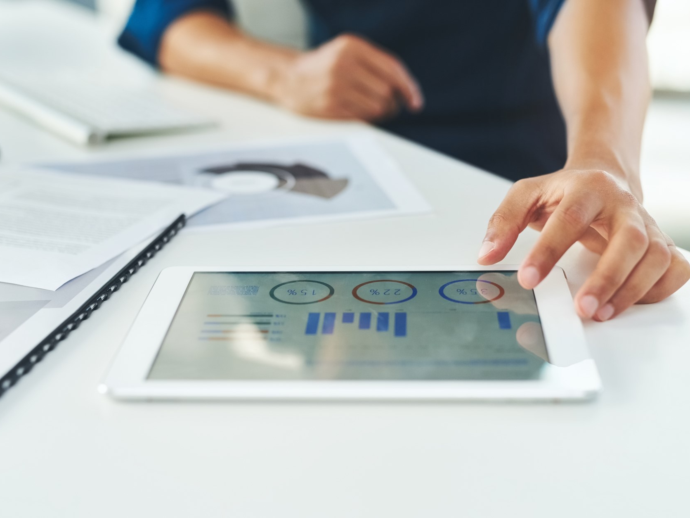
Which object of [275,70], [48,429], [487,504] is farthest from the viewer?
[275,70]

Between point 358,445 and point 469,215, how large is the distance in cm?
30

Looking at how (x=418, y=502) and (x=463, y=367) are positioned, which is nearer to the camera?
(x=418, y=502)

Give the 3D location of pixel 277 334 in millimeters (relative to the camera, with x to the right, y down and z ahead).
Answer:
(-38, 43, 362)

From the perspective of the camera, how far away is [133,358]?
1.12 ft

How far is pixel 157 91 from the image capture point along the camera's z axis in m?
1.05

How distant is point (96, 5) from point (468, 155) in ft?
6.97

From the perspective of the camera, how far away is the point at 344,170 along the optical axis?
2.25 ft

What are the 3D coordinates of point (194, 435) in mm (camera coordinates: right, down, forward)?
(-71, 83, 302)

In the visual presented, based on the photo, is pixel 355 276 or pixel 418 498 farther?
pixel 355 276

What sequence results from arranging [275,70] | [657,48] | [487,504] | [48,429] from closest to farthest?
[487,504] < [48,429] < [275,70] < [657,48]

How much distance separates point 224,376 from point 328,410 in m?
0.06

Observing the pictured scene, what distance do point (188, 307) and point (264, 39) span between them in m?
1.05

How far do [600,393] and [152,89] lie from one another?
3.06ft

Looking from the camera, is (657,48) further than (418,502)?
Yes

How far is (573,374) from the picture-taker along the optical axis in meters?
0.32

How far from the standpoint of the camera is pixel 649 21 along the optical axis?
75 cm

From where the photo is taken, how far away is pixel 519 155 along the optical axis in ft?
3.24

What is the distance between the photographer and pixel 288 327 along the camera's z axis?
0.37 metres

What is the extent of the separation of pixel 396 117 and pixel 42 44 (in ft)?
3.15

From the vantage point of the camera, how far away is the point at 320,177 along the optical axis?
2.17 ft

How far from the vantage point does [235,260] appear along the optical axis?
0.48 metres

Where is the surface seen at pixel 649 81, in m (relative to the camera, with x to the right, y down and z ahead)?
(0.32, -0.19, 0.68)
